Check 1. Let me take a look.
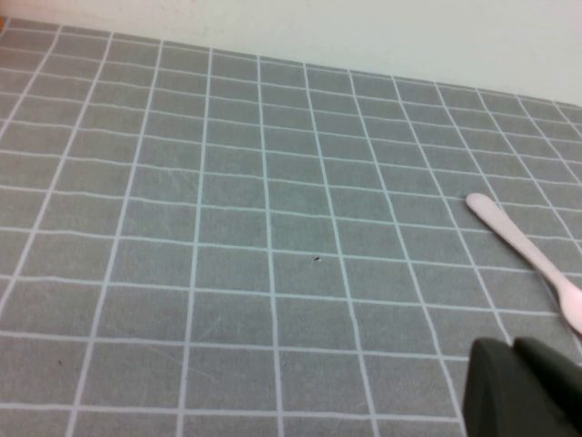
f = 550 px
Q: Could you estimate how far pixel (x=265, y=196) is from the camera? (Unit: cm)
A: The camera is 40.0 centimeters from pixel (x=265, y=196).
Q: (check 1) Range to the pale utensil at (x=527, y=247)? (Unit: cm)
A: 40.8 centimeters from the camera.
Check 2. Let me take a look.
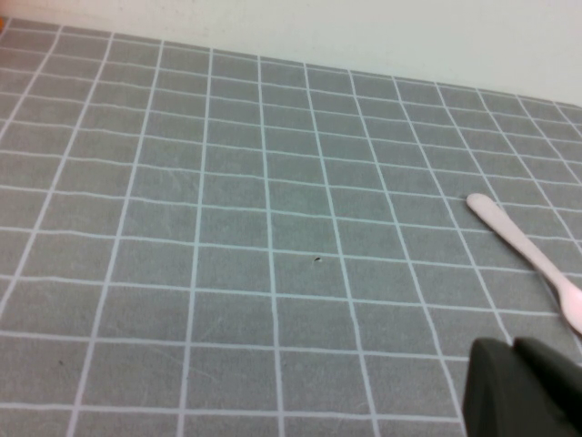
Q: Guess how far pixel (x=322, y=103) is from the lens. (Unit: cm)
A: It's about 51.4 centimeters away.
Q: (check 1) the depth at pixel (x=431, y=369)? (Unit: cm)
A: Depth: 31.8 centimeters.
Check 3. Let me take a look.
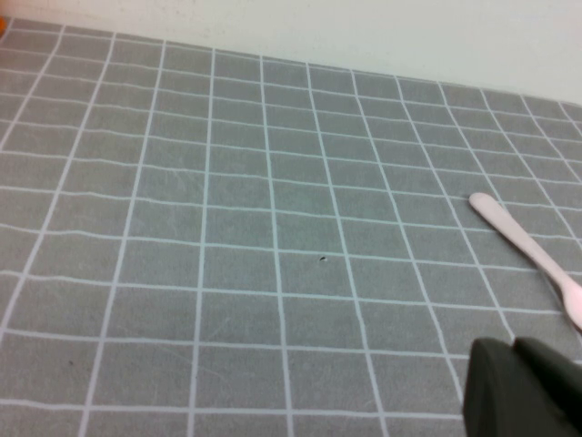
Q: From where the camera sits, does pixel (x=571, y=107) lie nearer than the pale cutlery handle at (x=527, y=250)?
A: No.
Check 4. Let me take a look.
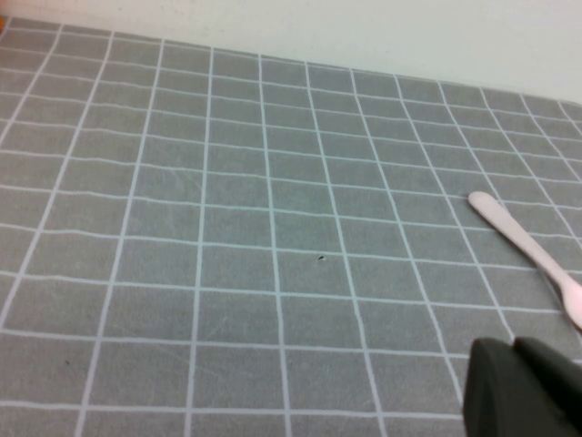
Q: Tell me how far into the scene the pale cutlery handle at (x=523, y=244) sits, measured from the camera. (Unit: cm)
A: 41.0 centimeters.
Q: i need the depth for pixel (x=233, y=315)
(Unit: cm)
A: Pixel (x=233, y=315) sits about 31.7 centimeters away.
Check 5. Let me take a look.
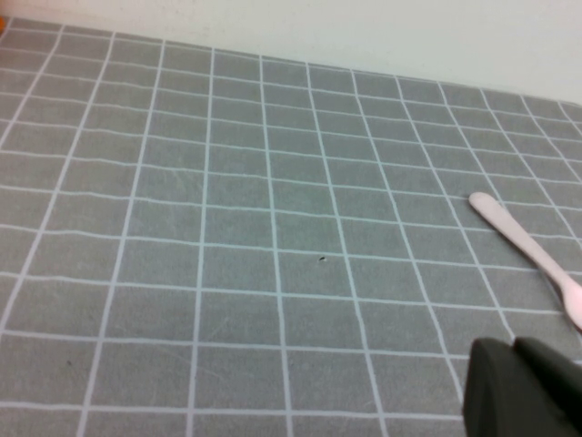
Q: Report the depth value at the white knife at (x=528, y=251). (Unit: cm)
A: Approximately 40.5 centimeters.
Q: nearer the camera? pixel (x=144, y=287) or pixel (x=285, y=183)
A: Should be pixel (x=144, y=287).
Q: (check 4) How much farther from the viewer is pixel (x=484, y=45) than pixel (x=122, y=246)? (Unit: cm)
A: Roughly 22.8 centimeters farther from the camera.
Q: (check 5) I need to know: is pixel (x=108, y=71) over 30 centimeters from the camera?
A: Yes.
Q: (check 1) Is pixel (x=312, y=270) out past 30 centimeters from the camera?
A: Yes.
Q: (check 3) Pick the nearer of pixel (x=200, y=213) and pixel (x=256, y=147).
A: The closer one is pixel (x=200, y=213).
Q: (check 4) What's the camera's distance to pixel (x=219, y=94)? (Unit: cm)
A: It's roughly 48.8 centimeters from the lens.
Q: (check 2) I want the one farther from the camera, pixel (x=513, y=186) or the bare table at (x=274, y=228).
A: I'd go with pixel (x=513, y=186).
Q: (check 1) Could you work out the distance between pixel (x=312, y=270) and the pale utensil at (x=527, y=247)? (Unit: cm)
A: 17.0 centimeters
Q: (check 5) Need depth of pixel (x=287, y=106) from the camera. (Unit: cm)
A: 49.7 centimeters.
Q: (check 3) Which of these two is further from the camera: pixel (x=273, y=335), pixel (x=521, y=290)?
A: Pixel (x=521, y=290), I'd say.
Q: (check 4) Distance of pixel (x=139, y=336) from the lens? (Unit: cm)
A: It's about 29.5 centimeters away.
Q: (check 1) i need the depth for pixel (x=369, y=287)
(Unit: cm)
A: That's 35.4 centimeters.
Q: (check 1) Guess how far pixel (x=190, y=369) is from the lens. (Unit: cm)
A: It's about 28.8 centimeters away.
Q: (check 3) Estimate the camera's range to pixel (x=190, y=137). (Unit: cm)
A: Roughly 43.5 centimeters from the viewpoint.
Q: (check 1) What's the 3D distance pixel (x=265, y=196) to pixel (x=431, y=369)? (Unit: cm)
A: About 16.6 centimeters apart.
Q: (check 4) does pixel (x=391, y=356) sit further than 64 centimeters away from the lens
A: No.
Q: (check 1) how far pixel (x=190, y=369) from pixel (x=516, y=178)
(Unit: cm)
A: approx 33.9 centimeters
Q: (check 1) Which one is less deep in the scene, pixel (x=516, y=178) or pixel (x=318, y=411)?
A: Pixel (x=318, y=411) is nearer the lens.
